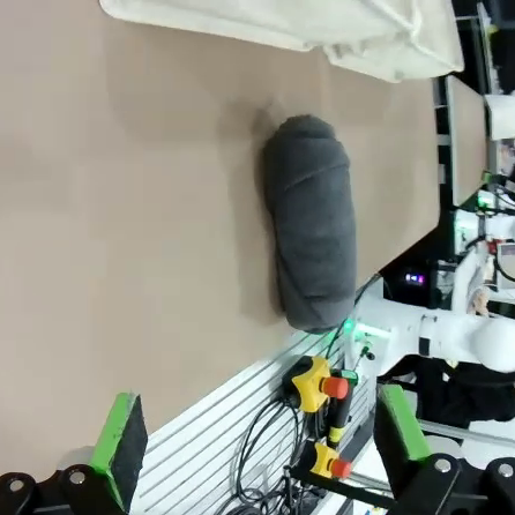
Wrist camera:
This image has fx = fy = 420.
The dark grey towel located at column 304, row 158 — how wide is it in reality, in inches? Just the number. 2.9
